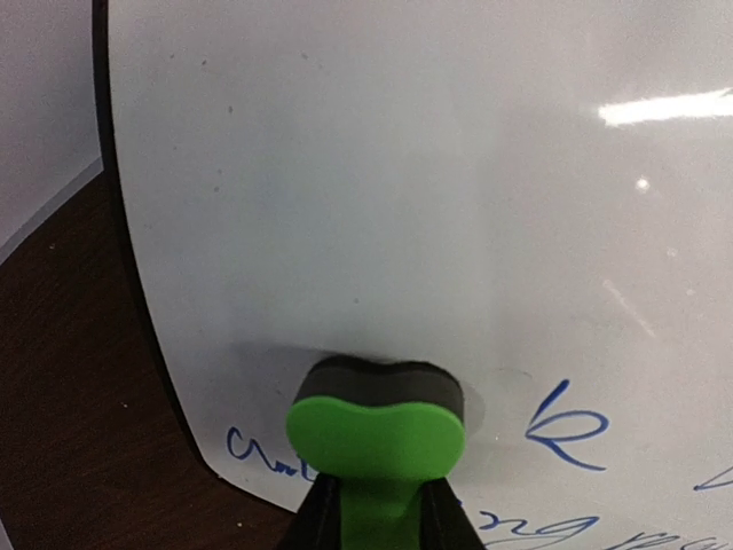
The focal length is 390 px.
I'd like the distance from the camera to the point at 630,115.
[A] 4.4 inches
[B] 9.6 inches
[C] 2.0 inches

[C]

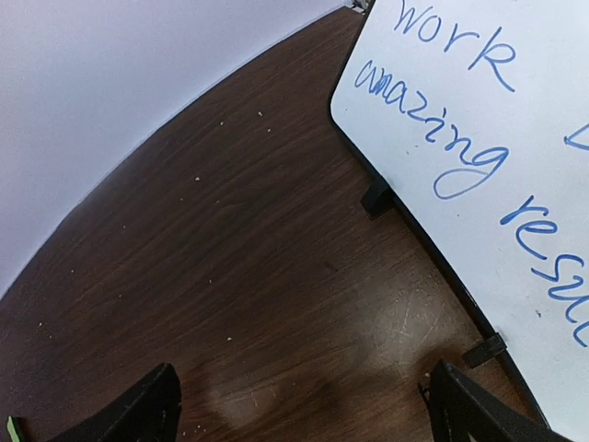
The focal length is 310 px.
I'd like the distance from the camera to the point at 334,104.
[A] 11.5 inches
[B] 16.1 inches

[A]

